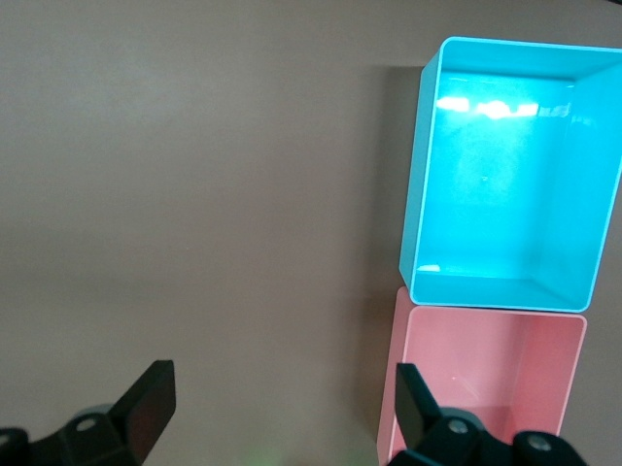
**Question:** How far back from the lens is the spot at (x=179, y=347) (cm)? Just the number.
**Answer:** 61

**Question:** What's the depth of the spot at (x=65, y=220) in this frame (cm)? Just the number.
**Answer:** 56

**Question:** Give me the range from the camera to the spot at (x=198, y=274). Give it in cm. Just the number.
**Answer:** 58

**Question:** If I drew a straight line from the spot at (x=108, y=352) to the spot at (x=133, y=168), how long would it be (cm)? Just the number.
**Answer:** 30

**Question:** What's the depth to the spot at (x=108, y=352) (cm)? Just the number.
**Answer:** 61

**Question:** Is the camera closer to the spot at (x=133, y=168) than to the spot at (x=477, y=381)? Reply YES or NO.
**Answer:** YES

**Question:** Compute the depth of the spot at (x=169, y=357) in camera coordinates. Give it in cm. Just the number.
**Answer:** 61

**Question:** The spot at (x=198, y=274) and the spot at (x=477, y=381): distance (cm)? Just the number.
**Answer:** 49

